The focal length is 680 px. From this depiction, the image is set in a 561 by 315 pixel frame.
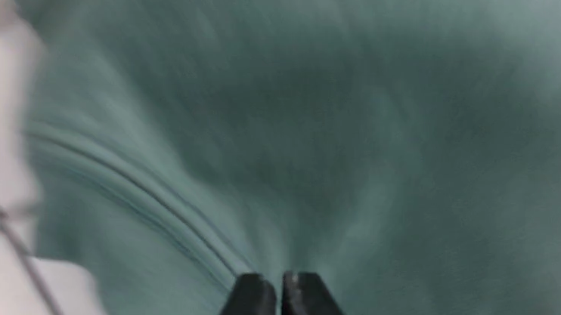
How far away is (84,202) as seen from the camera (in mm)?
173

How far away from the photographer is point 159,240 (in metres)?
0.176

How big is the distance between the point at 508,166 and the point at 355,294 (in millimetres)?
53

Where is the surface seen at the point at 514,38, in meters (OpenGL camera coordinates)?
(0.059, 0.030, -0.174)

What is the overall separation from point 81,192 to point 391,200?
0.267ft

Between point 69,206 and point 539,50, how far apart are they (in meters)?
0.126

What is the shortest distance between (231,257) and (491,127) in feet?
0.251

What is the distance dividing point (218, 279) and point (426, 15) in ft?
0.286

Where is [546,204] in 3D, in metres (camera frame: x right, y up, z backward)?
(0.070, -0.012, -0.184)

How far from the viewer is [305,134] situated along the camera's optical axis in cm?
18.0

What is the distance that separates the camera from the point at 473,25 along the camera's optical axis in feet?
0.572

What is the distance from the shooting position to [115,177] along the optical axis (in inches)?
6.75

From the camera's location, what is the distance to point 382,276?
0.615 feet

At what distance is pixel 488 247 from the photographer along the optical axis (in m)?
0.186

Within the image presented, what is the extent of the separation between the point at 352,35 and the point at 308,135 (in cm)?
2.8

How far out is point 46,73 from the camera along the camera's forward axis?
0.169 m

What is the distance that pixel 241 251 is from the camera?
7.17 inches

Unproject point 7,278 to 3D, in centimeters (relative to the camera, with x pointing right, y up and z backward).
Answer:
(-7.3, -3.3, -18.3)
